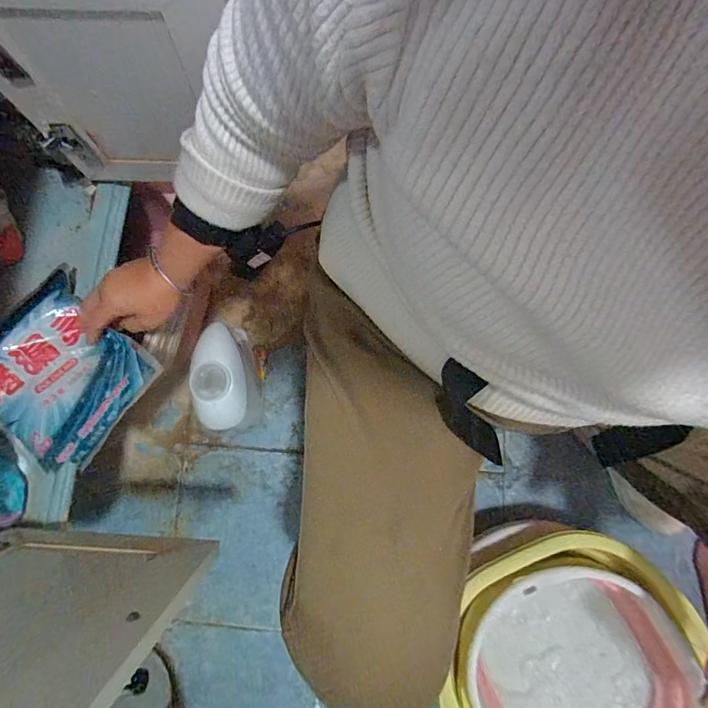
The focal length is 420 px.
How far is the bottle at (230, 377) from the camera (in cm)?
71.2
